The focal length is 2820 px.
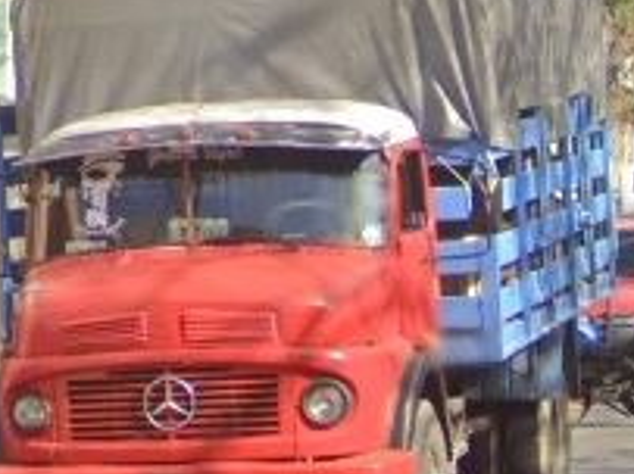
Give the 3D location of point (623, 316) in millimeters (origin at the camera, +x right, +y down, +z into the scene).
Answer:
(2633, 689, 24649)

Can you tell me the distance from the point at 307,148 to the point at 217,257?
731 millimetres

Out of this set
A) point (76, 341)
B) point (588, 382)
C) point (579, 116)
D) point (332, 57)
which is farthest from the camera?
point (588, 382)

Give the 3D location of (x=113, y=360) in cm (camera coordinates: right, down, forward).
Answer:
(-88, 54, 1227)

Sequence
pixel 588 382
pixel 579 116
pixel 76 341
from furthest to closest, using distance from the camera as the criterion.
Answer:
pixel 588 382
pixel 579 116
pixel 76 341

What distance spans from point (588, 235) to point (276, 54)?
4058mm

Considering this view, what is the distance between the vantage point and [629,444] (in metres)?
21.8

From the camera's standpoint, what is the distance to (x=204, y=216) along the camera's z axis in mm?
13340

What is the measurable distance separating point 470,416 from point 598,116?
4.03 metres

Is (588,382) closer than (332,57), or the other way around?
(332,57)

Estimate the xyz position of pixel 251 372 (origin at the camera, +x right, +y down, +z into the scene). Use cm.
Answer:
(-28, 59, 1221)

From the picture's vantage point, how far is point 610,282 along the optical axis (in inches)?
769

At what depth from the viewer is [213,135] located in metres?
13.3

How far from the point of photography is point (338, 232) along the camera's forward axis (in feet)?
43.5

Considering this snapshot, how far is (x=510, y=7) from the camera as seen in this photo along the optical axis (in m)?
15.7

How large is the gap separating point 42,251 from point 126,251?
57 cm

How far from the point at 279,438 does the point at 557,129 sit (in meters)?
5.36

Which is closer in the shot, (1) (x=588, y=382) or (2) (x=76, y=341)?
(2) (x=76, y=341)

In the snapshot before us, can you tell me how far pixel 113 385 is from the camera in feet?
40.4

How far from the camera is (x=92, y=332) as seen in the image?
489 inches

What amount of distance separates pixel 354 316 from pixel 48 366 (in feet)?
4.53

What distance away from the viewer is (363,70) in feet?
48.7
